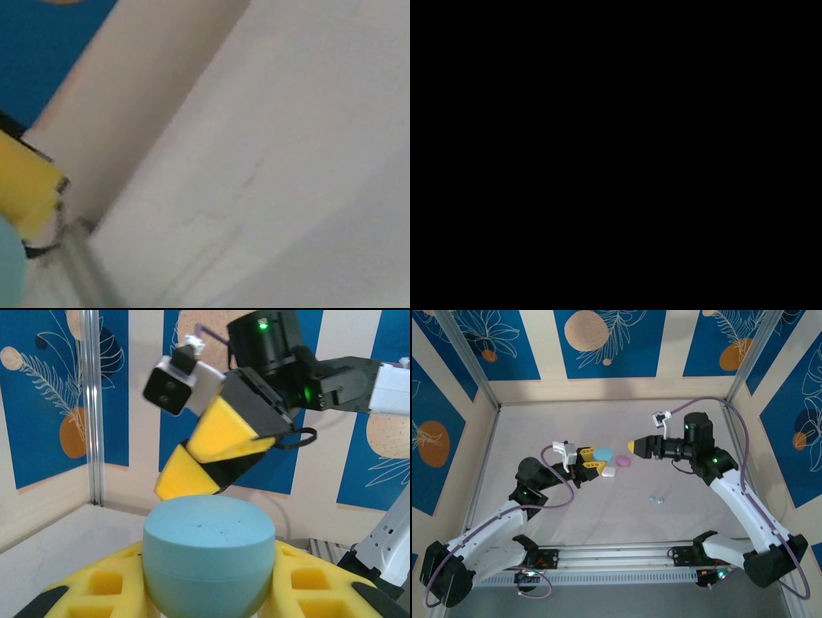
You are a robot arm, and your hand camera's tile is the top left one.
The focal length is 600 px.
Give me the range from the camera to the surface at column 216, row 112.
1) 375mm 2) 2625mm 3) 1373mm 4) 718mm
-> 4
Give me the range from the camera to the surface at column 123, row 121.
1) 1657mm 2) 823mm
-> 2
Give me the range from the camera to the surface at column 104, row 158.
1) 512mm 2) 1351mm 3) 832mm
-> 3
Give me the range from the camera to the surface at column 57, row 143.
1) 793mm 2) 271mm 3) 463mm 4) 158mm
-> 1
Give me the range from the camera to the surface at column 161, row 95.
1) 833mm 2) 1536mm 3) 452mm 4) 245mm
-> 1
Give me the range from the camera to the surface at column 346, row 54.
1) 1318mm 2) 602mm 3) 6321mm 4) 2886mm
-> 2
